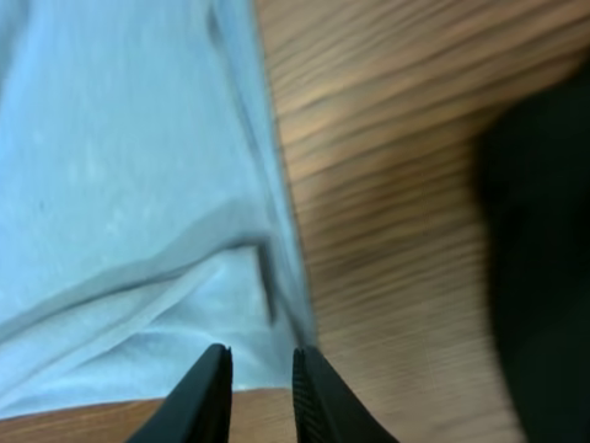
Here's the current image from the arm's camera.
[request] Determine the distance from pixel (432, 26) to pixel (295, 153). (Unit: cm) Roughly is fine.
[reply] 7 cm.
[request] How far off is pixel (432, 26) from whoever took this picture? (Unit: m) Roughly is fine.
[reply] 0.15 m.
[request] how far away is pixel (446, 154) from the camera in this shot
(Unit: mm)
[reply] 164 mm.
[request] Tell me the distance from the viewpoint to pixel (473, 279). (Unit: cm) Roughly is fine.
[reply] 18 cm.
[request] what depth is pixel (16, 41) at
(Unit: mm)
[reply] 174 mm.
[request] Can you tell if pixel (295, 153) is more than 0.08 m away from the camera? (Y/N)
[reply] Y.
